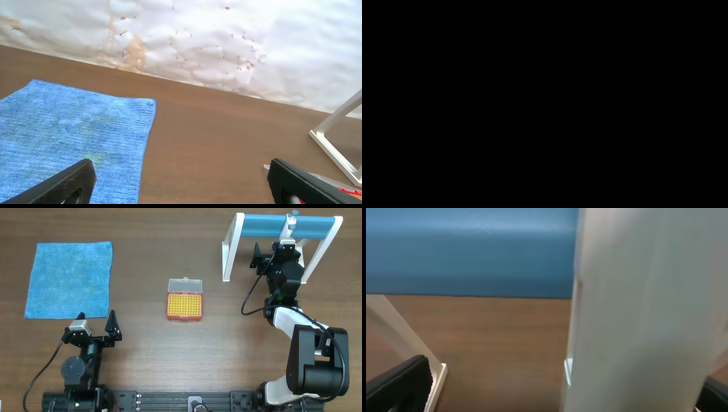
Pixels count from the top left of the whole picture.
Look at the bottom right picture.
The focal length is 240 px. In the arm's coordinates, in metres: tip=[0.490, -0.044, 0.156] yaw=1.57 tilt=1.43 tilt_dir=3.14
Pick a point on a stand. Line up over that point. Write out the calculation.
Stand: at (442, 224)
Going straight down, the gripper lands at: (544, 370)
Error right in the picture: about -0.031 m
Error up in the picture: about 0.010 m
Picture right, in the arm's axes = (cos(yaw), sin(yaw)) = (cos(1.57), sin(1.57)) = (0.001, 1.000)
Picture up, in the arm's axes = (-sin(yaw), cos(yaw)) = (-1.000, 0.001)
Move = error right * picture right + error up * picture up = -0.031 * (0.001, 1.000) + 0.010 * (-1.000, 0.001) = (-0.010, -0.031) m
Target = tip + move = (0.490, -0.044) + (-0.010, -0.031) = (0.480, -0.075) m
Length of the move = sqrt((-0.010)^2 + (-0.031)^2) = 0.033 m
Lined up before moving (within 0.02 m)? 0.033 >= 0.02, so no
